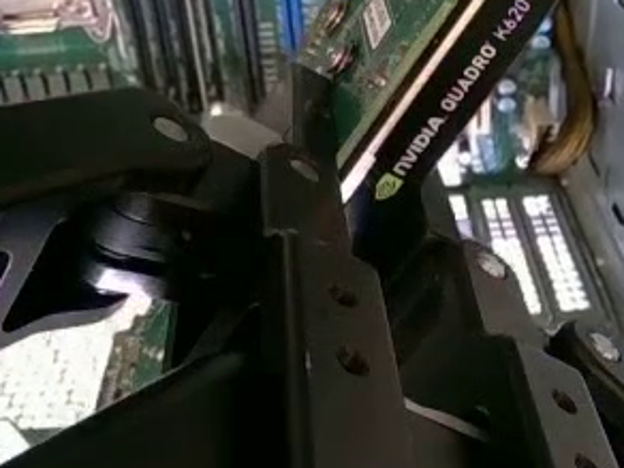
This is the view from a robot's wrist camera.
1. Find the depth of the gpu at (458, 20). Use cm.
12.1cm
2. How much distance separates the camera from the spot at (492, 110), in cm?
38.8cm
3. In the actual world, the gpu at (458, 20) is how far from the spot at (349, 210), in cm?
3.4cm
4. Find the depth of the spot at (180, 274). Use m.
0.115m
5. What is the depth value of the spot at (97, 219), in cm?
10.5cm
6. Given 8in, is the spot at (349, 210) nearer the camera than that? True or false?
true
